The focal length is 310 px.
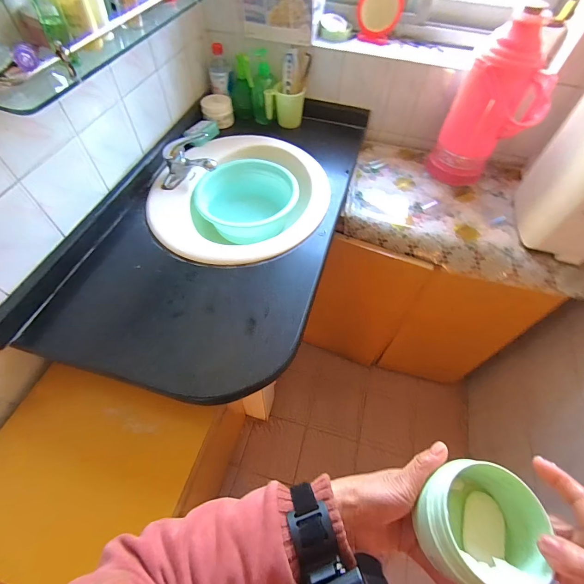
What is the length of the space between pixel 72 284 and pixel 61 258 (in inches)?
2.19

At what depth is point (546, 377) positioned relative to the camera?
2.764 ft

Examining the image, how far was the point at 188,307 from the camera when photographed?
61.5 centimetres

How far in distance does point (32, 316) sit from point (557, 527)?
79.1cm

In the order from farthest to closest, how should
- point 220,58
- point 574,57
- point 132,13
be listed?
point 220,58 > point 574,57 > point 132,13

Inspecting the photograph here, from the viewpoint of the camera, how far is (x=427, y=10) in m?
0.83

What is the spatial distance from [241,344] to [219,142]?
60.7cm

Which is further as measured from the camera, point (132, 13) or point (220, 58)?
point (220, 58)

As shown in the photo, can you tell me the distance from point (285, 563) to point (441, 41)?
1.17 metres

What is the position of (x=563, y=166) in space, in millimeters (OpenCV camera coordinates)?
(573, -266, 661)

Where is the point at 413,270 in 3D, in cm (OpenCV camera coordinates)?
(33.6, -5.8, 86.7)

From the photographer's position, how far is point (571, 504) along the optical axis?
0.856 feet

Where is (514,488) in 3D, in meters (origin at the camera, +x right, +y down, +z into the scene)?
(0.182, 0.161, 0.256)

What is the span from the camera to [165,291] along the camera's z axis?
631 millimetres

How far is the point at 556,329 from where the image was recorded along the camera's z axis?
2.771 feet

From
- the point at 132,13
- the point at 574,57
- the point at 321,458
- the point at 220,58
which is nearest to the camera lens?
the point at 132,13

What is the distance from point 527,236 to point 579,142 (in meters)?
0.20

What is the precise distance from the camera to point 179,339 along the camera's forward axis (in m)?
0.58

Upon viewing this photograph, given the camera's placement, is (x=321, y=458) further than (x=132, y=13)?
Yes

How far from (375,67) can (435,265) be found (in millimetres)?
567

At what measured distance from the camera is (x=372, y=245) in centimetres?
81.5

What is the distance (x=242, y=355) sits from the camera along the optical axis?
1.854ft
